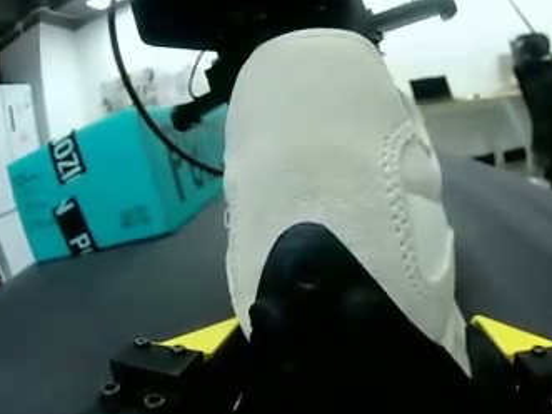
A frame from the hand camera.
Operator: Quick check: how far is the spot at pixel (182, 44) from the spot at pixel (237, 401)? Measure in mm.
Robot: ~122 mm
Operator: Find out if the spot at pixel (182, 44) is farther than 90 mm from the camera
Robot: Yes
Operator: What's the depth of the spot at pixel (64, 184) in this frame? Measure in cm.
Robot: ~41.9 cm
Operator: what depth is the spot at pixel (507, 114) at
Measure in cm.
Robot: ~272.4 cm
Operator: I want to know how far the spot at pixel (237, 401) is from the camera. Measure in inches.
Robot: ~3.9 in
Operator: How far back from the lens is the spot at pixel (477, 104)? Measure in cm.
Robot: ~226.6 cm
